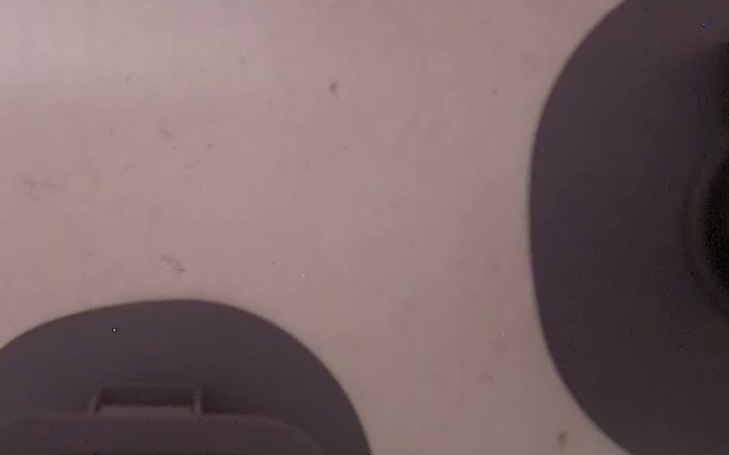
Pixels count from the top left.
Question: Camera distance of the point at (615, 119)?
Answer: 126 millimeters

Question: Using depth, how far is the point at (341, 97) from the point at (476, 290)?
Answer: 40 millimeters

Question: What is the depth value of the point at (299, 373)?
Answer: 115 millimeters

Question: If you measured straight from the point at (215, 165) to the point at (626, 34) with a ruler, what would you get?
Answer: 72 millimeters

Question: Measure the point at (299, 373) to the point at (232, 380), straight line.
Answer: 12 millimeters

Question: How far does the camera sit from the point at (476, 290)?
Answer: 123 millimeters

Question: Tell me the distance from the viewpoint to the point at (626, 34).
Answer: 127 millimeters

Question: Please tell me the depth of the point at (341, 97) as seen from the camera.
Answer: 121 millimeters

